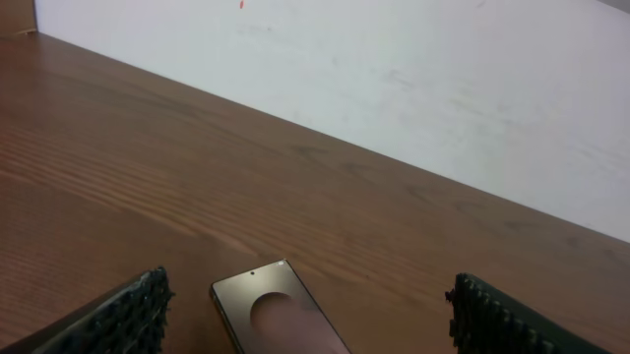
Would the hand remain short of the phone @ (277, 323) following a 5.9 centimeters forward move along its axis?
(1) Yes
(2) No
(1)
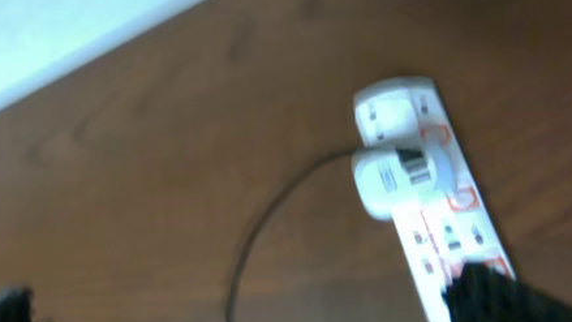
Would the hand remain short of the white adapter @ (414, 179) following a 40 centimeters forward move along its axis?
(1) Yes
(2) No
(2)
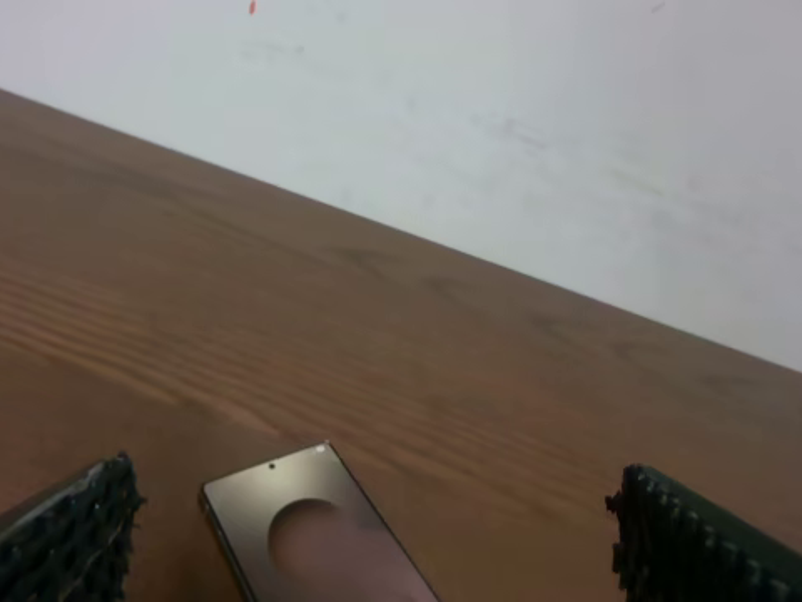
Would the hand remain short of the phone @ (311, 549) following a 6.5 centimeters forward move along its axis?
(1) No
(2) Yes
(2)
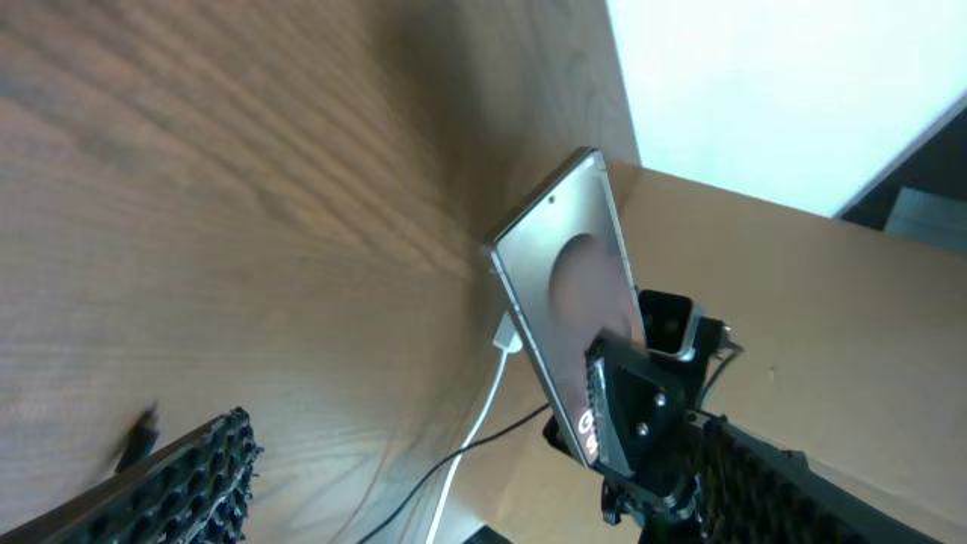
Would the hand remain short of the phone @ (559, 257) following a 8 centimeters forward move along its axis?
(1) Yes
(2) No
(1)
